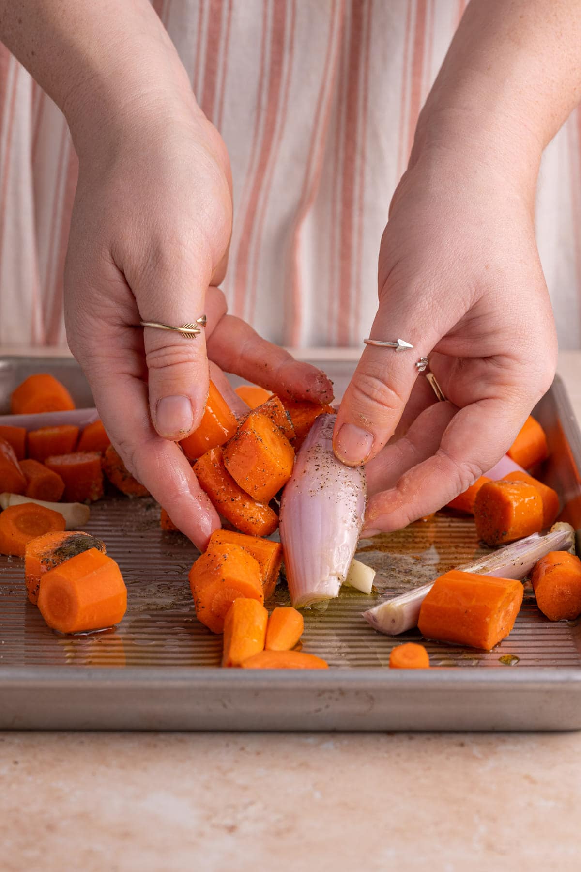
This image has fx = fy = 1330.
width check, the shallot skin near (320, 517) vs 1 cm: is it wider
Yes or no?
yes
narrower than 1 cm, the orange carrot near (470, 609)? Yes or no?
no
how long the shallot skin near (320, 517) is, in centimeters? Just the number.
7.5
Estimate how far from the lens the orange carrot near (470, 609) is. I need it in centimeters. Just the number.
48.0
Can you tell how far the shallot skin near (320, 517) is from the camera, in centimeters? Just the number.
52.1
